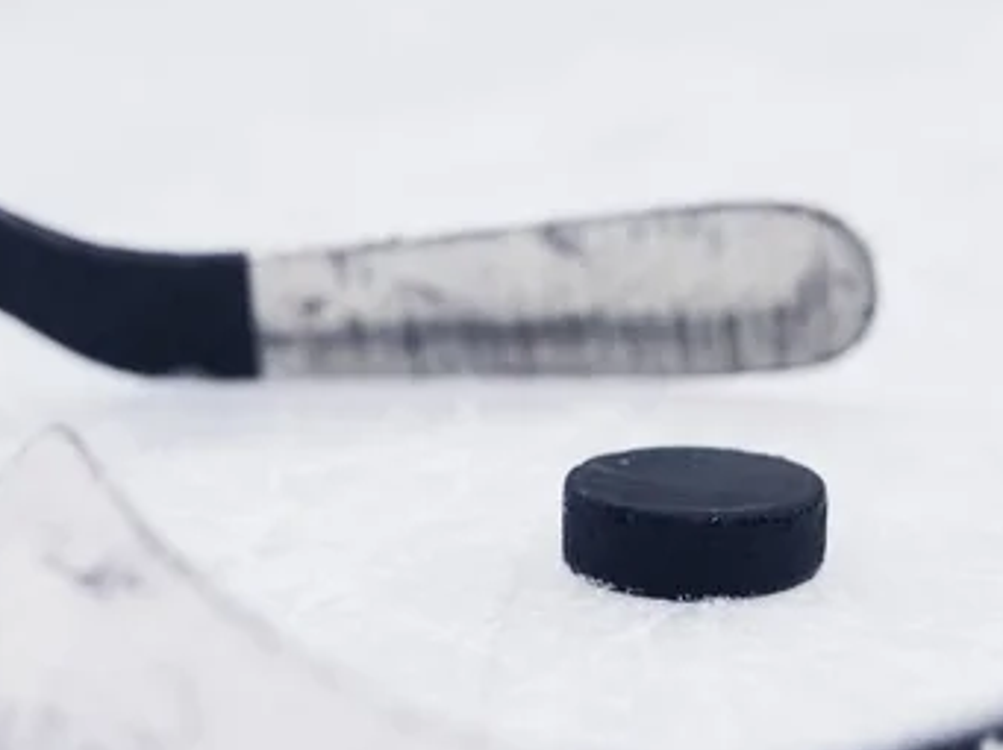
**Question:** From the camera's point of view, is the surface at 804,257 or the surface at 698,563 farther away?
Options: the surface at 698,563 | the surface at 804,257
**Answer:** the surface at 804,257

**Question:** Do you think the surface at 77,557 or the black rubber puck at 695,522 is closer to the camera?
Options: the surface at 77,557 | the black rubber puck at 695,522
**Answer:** the surface at 77,557

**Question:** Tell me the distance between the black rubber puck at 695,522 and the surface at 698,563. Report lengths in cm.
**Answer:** 1.3 cm

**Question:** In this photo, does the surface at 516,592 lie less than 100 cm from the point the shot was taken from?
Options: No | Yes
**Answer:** Yes

